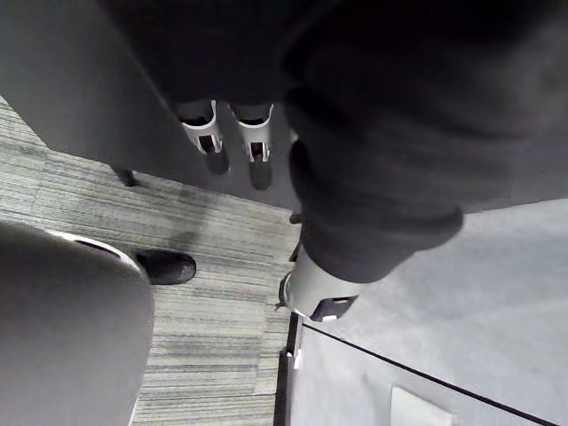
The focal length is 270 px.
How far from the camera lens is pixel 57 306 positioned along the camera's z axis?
3.37 inches

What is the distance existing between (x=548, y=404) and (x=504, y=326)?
0.249ft

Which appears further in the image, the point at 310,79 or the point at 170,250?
the point at 170,250

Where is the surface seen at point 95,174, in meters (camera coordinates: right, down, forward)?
(-0.388, -0.097, 0.532)

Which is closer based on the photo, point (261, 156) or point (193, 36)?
point (193, 36)

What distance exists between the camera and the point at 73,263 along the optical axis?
9.6 centimetres

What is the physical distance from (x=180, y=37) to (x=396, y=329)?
18.08 inches

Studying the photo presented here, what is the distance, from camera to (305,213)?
3.24 inches

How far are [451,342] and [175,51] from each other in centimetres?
41.5

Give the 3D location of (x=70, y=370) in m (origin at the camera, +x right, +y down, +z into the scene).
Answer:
(-0.073, 0.048, 0.088)

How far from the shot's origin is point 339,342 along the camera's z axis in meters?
0.567

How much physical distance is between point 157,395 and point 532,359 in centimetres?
67.3

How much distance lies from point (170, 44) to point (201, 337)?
67.3 cm

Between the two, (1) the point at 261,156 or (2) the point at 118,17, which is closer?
(2) the point at 118,17

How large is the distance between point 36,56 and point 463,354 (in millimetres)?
538

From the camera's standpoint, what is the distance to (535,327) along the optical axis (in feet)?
0.903

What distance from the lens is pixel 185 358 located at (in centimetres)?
61.9

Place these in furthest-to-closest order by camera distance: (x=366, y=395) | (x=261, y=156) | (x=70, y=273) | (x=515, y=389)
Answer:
(x=366, y=395) → (x=515, y=389) → (x=261, y=156) → (x=70, y=273)

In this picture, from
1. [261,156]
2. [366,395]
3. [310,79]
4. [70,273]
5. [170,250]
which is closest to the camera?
[310,79]

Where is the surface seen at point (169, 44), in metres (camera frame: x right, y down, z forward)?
(-0.030, -0.044, 0.067)

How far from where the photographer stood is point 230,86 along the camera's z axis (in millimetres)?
82

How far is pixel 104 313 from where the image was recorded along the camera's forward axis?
0.104m

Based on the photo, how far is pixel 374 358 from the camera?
452mm
